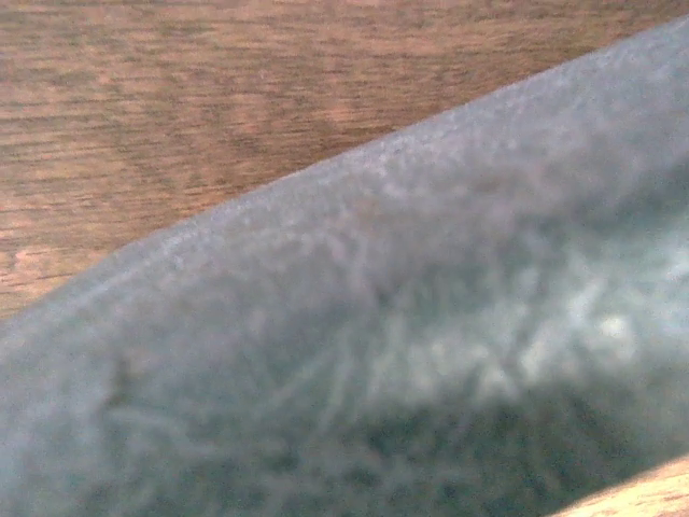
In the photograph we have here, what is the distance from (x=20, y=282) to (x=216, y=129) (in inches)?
2.24

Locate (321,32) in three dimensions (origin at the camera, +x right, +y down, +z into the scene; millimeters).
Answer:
(-6, -48, 88)

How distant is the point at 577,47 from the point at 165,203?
0.100m

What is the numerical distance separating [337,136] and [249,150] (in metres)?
0.020

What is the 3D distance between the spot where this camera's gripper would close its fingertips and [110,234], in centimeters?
6.8

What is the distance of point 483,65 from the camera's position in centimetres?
9.4

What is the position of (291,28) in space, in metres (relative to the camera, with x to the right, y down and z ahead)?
(-0.012, -0.049, 0.087)

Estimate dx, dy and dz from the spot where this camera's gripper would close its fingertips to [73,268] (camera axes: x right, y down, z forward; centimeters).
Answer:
(-6.3, -3.3, 0.0)

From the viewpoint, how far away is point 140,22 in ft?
0.273

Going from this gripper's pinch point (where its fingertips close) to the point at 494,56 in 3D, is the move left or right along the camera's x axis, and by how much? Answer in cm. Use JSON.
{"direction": "right", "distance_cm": 3.2}

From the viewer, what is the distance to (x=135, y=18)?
83 millimetres

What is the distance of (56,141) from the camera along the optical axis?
8.7cm

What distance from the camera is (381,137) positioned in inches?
3.73

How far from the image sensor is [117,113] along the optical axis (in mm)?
87

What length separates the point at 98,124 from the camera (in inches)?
3.44

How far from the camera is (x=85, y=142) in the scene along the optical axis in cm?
8.8

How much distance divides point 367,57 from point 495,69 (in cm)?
2.9

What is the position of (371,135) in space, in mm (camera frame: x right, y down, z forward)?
(5, -29, 95)

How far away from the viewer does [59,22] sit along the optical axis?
81 millimetres

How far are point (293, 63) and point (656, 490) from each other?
0.573ft
